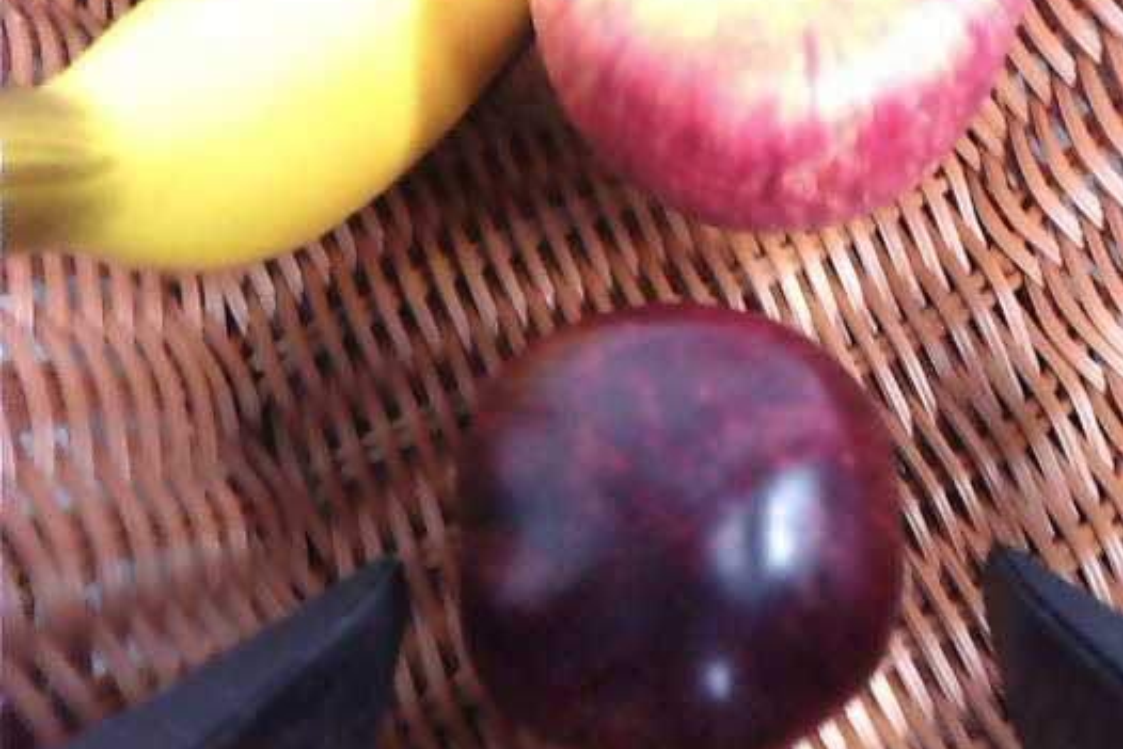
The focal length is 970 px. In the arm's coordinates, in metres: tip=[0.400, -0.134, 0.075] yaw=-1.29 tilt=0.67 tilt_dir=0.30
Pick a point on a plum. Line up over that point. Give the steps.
Plum: pixel (677, 536)
Where the gripper would land: (707, 577)
Gap right in the image ~ -0.003 m
Gap up in the image ~ 0.002 m
Image right, in the arm's axes = (cos(yaw), sin(yaw)) = (cos(-1.29), sin(-1.29)) = (0.277, -0.961)
Image up, in the arm's axes = (-sin(yaw), cos(yaw)) = (0.961, 0.277)
Move = gap right * image right + gap up * image up = -0.003 * (0.277, -0.961) + 0.002 * (0.961, 0.277) = (0.001, 0.003) m
Target = tip + move = (0.400, -0.134) + (0.001, 0.003) = (0.401, -0.131) m
Distance to move = sqrt(0.001**2 + 0.003**2) = 0.003 m
Lined up before moving (within 0.02 m)? 0.003 < 0.02, so yes
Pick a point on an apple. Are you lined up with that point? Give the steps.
Apple: pixel (778, 16)
Where the gripper would land: (707, 577)
Gap right in the image ~ 0.009 m
Gap up in the image ~ 0.062 m
Image right, in the arm's axes = (cos(yaw), sin(yaw)) = (cos(-1.29), sin(-1.29)) = (0.277, -0.961)
Image up, in the arm's axes = (-sin(yaw), cos(yaw)) = (0.961, 0.277)
Move = gap right * image right + gap up * image up = 0.009 * (0.277, -0.961) + 0.062 * (0.961, 0.277) = (0.062, 0.009) m
Target = tip + move = (0.400, -0.134) + (0.062, 0.009) = (0.462, -0.125) m
Distance to move = sqrt(0.062**2 + 0.009**2) = 0.063 m
Lined up (within 0.02 m)? 0.063 >= 0.02, so no
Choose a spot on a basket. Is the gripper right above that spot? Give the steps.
Basket: pixel (1109, 346)
Where the gripper would land: (707, 577)
Gap right in the image ~ 0.066 m
Gap up in the image ~ 0.039 m
Image right, in the arm's axes = (cos(yaw), sin(yaw)) = (cos(-1.29), sin(-1.29)) = (0.277, -0.961)
Image up, in the arm's axes = (-sin(yaw), cos(yaw)) = (0.961, 0.277)
Move = gap right * image right + gap up * image up = 0.066 * (0.277, -0.961) + 0.039 * (0.961, 0.277) = (0.056, -0.053) m
Target = tip + move = (0.400, -0.134) + (0.056, -0.053) = (0.456, -0.187) m
Distance to move = sqrt(0.056**2 + (-0.053)**2) = 0.077 m
Lined up (within 0.02 m)? 0.077 >= 0.02, so no
